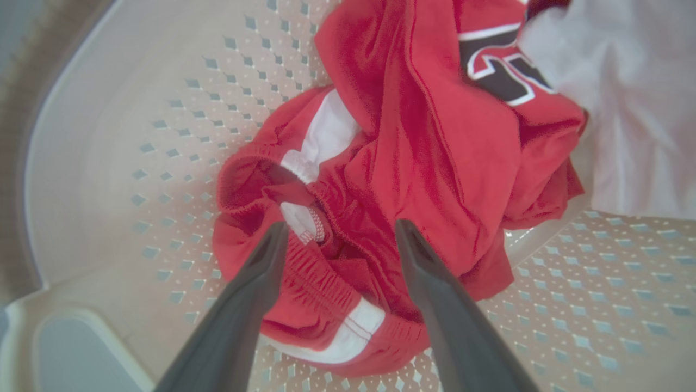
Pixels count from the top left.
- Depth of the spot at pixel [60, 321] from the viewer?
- That's 99 millimeters.
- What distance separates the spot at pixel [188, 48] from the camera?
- Somewhere near 123 millimeters.
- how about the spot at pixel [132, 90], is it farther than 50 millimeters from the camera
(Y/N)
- Y
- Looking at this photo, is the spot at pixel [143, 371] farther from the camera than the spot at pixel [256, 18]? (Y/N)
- N
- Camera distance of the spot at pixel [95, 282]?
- The spot at pixel [95, 282] sits about 118 millimeters away.
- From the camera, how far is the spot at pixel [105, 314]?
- About 115 millimeters from the camera.
